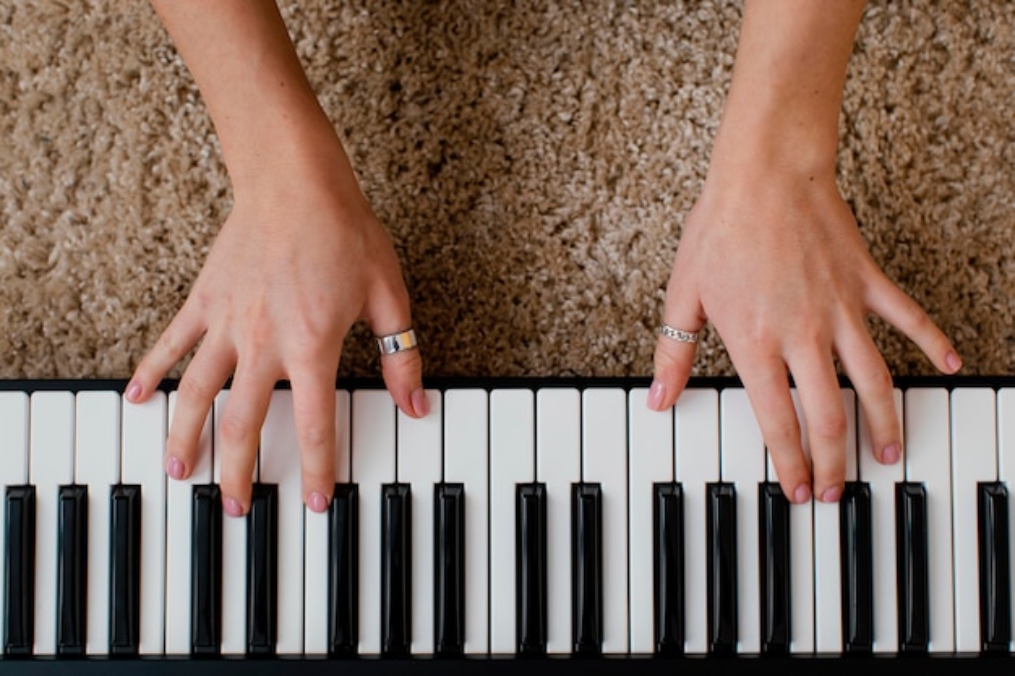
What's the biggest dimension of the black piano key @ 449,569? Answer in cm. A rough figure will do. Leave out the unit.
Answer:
9
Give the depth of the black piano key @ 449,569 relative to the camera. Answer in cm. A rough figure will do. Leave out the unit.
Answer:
70
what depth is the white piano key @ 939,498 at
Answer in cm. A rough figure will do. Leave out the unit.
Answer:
71
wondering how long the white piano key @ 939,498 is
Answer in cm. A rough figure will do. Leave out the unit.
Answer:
14
